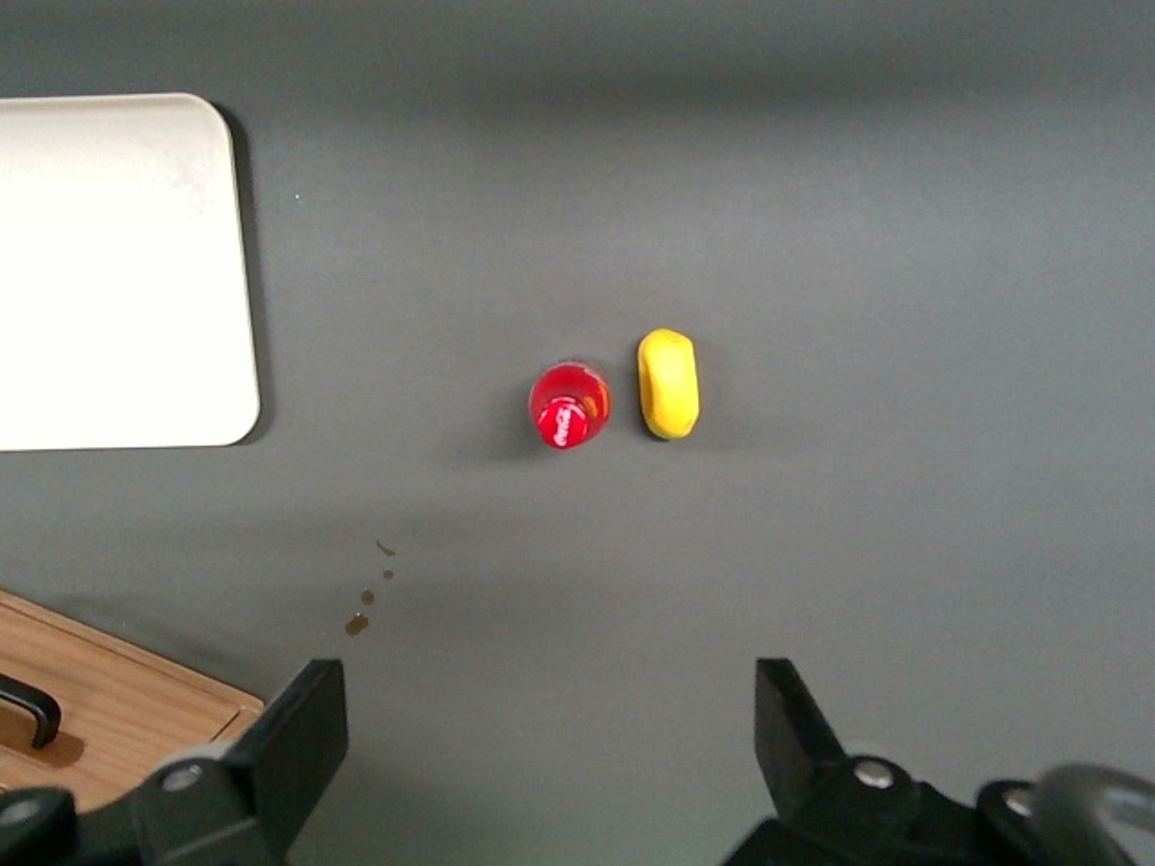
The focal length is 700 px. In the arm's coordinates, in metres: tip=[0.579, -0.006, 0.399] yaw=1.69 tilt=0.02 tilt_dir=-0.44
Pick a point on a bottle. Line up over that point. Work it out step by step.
Bottle: pixel (571, 392)
Going straight down, the gripper lands at: (583, 424)
Gap right in the picture ≈ -0.002 m
Gap up in the picture ≈ 0.040 m
Picture right, in the arm's axes = (cos(yaw), sin(yaw)) = (cos(1.69), sin(1.69)) = (-0.119, 0.993)
Picture up, in the arm's axes = (-sin(yaw), cos(yaw)) = (-0.993, -0.119)
Move = gap right × picture right + gap up × picture up = -0.002 × (-0.119, 0.993) + 0.040 × (-0.993, -0.119) = (-0.039, -0.007) m
Goal = tip + move = (0.579, -0.006) + (-0.039, -0.007) = (0.540, -0.013) m
Distance to move = √((-0.039)² + (-0.007)²) = 0.040 m
Lined up already (within 0.02 m)? 0.040 ≥ 0.02, so no
